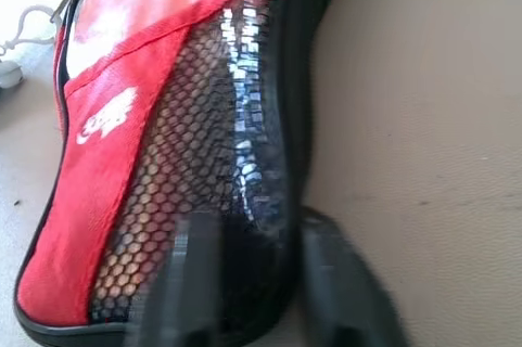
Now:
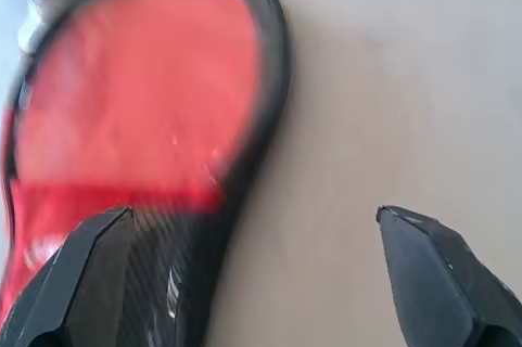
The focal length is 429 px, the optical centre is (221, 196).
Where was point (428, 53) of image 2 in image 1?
out of view
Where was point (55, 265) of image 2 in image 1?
on the gripper
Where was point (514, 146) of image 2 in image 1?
out of view
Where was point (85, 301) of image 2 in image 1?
on the gripper
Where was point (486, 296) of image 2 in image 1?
on the gripper
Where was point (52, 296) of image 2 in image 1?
on the gripper
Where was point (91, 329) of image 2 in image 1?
on the gripper
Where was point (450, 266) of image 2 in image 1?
on the gripper
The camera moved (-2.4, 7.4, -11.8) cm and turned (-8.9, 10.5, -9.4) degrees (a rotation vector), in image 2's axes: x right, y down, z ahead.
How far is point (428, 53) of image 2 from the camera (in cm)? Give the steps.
Same point in image 1: out of view, so can't triangulate
Depth by eye: about 22.7 cm
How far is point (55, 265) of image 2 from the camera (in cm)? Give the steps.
Same point in image 1: it moves with the camera, so can't triangulate
Depth by eye: about 9.2 cm
